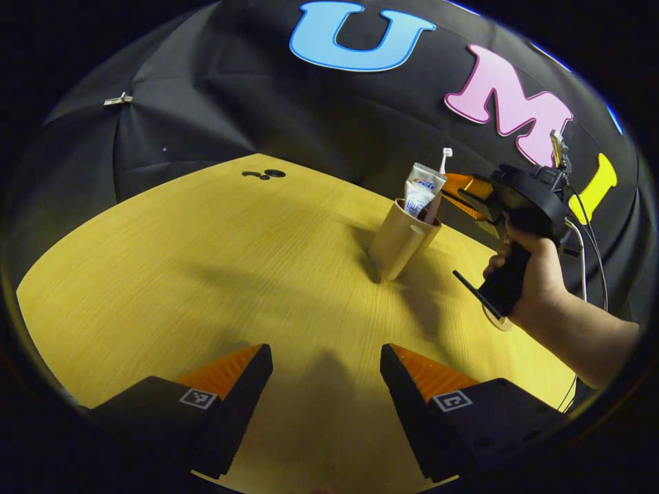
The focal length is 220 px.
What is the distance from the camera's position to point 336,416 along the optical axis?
0.124 metres

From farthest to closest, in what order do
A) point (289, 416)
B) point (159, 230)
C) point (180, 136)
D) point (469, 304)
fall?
1. point (180, 136)
2. point (469, 304)
3. point (159, 230)
4. point (289, 416)

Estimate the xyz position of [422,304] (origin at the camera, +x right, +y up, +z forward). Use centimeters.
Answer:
(12.6, -8.8, 27.0)

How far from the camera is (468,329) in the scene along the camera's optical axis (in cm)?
25.0

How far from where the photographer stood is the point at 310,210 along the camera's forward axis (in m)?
0.392

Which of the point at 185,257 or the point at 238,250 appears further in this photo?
the point at 238,250

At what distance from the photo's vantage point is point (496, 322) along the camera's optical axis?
0.276 metres

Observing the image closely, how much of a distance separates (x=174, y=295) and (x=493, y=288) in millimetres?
319

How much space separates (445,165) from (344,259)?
0.387 metres

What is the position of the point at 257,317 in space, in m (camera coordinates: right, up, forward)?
(-0.067, -0.074, 0.187)

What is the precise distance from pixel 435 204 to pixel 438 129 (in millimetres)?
294

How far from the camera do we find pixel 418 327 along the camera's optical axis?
23.3 centimetres

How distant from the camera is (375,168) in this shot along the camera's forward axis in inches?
20.92

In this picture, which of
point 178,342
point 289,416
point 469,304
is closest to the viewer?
point 289,416

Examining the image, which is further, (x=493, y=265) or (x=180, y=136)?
(x=180, y=136)

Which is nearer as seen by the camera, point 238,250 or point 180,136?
point 238,250

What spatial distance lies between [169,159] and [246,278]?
23.99 inches

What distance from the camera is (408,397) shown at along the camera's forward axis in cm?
7.9

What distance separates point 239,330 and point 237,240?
0.141 m

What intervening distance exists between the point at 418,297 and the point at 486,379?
0.172 metres

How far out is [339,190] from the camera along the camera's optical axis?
52.5 centimetres

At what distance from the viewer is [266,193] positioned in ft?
1.309

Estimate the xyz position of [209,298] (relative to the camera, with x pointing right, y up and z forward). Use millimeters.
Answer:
(-116, -56, 184)
